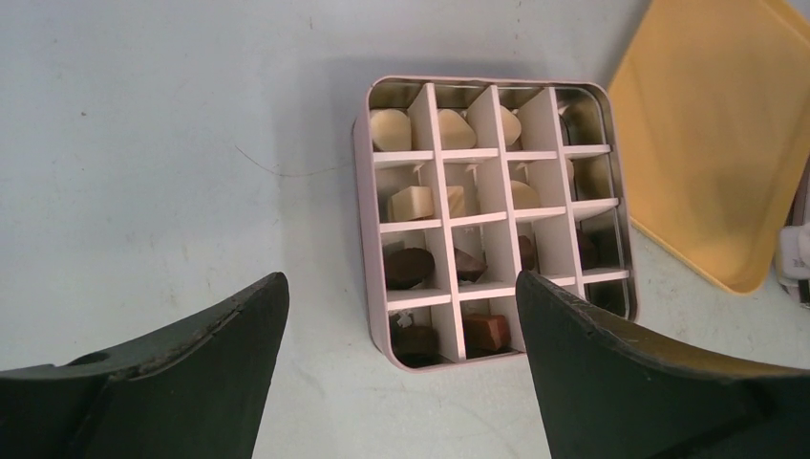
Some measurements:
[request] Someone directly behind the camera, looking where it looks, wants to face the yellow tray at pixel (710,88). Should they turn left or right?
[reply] Right
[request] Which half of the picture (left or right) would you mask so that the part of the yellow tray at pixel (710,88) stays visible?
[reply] Left
